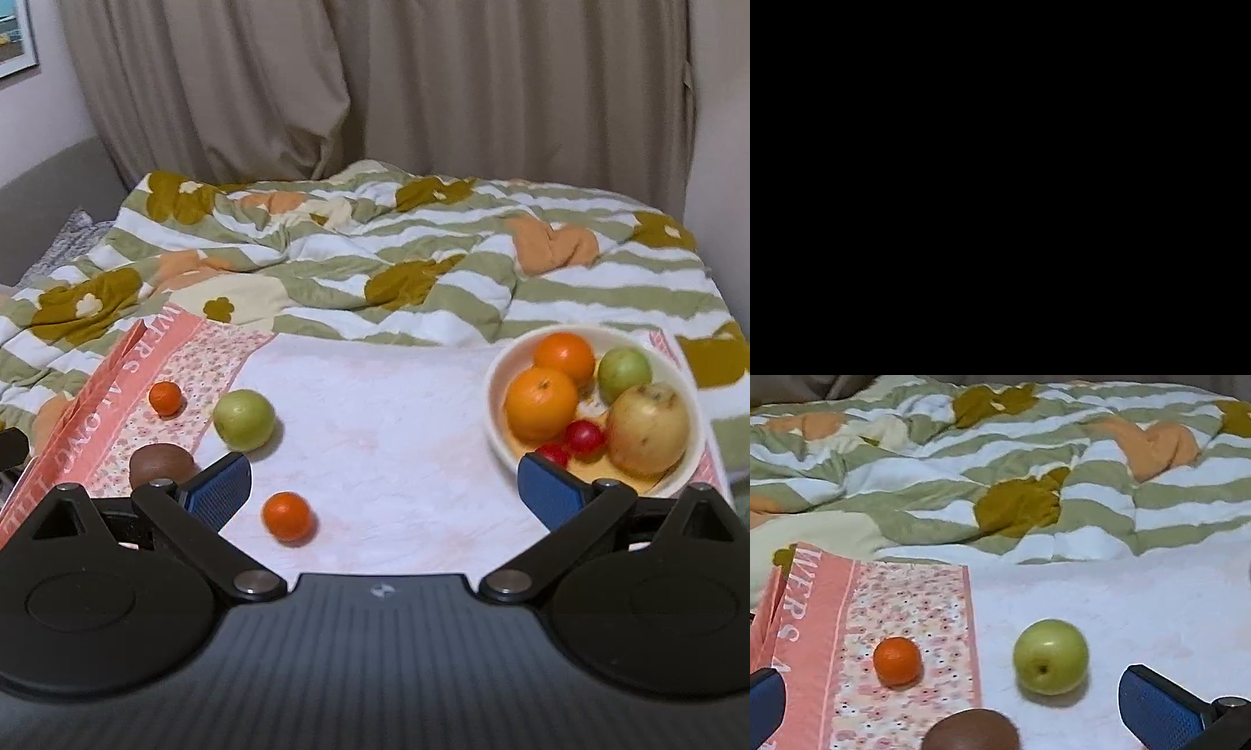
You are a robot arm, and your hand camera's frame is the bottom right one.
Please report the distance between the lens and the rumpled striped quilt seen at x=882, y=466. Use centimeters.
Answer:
Around 99.0 centimeters.
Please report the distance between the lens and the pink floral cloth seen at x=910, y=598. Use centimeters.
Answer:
Around 46.2 centimeters.
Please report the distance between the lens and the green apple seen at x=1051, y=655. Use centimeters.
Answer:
Around 34.3 centimeters.
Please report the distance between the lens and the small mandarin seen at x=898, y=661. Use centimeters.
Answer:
Around 37.4 centimeters.
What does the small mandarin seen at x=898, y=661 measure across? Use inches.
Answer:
Around 1.4 inches.
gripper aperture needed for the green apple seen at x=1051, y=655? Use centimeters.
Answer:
Around 5.3 centimeters.
